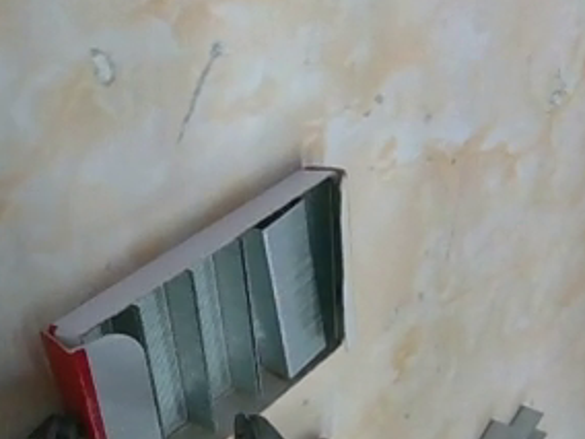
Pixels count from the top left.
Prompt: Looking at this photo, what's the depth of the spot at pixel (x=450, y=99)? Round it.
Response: 22 centimeters.

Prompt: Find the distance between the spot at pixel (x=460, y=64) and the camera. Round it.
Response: 22 centimeters.

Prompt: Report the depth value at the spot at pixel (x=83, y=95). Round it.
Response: 13 centimeters.

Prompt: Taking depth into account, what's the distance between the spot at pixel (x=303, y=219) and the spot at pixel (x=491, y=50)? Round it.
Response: 9 centimeters.

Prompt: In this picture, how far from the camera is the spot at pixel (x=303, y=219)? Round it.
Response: 17 centimeters.

